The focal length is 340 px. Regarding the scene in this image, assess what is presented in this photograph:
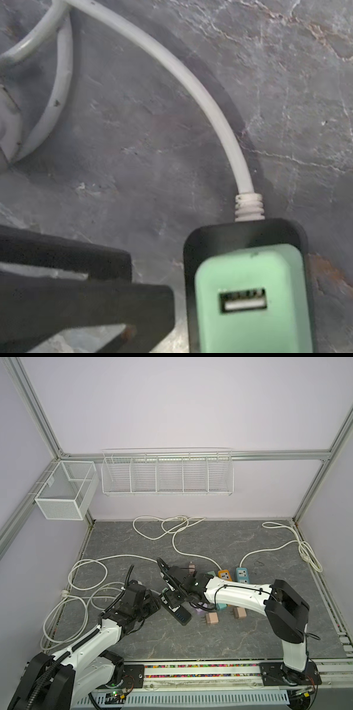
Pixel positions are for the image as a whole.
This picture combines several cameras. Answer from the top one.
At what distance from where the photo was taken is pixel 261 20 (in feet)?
0.58

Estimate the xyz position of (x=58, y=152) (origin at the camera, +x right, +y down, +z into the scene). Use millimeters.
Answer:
(-58, -11, 213)

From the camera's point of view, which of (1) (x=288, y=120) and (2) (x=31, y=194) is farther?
(2) (x=31, y=194)

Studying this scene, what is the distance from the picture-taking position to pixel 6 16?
241 millimetres

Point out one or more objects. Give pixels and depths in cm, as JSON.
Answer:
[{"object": "black power strip", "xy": [241, 229], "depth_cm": 13.3}, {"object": "green plug", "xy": [249, 332], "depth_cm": 8.3}]

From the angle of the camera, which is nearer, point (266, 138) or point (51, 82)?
point (266, 138)

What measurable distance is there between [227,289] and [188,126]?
0.11 metres

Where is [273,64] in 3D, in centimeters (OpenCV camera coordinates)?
(4.9, -5.3, 17.0)

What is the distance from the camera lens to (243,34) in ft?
0.59

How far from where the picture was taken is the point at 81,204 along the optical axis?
0.663 feet

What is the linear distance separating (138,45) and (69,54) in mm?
48

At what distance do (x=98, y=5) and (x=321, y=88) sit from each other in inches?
4.53

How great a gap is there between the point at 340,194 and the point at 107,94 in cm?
13.3

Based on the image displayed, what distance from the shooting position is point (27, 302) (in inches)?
3.65

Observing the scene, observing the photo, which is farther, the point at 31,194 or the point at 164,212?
the point at 31,194

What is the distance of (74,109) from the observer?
0.699ft

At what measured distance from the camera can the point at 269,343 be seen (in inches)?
3.15

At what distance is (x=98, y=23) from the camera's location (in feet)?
0.71
